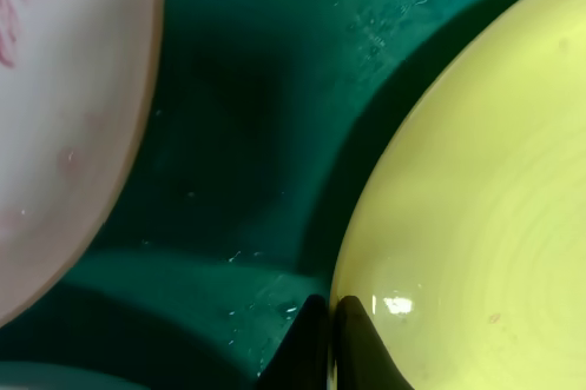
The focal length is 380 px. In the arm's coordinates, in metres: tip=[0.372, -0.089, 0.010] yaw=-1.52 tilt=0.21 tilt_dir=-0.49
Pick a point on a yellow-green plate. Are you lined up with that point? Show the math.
Yellow-green plate: pixel (542, 178)
Spot straight below the gripper: (324, 285)
Gap right in the picture ≈ 0.059 m
Gap up in the picture ≈ 0.032 m
Picture right, in the arm's axes = (cos(yaw), sin(yaw)) = (cos(-1.52), sin(-1.52)) = (0.051, -0.999)
Picture up, in the arm's axes = (-sin(yaw), cos(yaw)) = (0.999, 0.051)
Move = gap right × picture right + gap up × picture up = 0.059 × (0.051, -0.999) + 0.032 × (0.999, 0.051) = (0.035, -0.057) m
New position = tip + move = (0.372, -0.089) + (0.035, -0.057) = (0.407, -0.146) m
Distance to move = √(0.035² + (-0.057)²) = 0.067 m
Lined up (within 0.02 m)? 0.067 ≥ 0.02, so no
